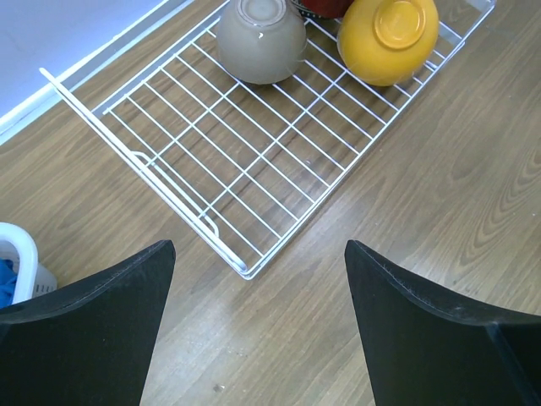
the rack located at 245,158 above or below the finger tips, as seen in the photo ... above
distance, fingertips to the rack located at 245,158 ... 0.284 m
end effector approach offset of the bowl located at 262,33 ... 0.285 m
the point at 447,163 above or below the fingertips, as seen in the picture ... above
